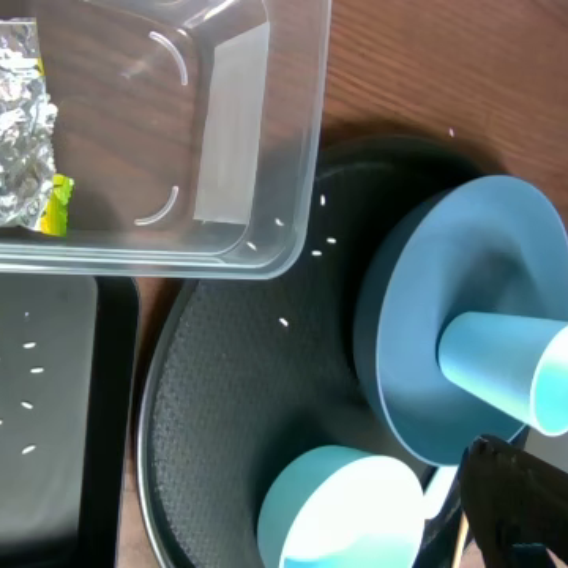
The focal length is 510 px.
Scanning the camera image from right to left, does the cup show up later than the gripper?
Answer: no
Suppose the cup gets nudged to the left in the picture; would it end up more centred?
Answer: yes
